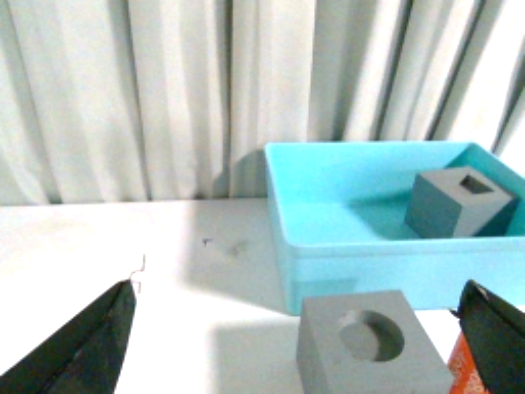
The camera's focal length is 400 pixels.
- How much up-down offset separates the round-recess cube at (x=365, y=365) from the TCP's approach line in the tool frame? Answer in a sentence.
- Shift 175 millimetres down to line up.
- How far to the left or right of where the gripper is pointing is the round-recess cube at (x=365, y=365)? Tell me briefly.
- About 72 millimetres to the right, I think.
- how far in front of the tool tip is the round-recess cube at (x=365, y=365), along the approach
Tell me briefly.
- 110 millimetres or so.
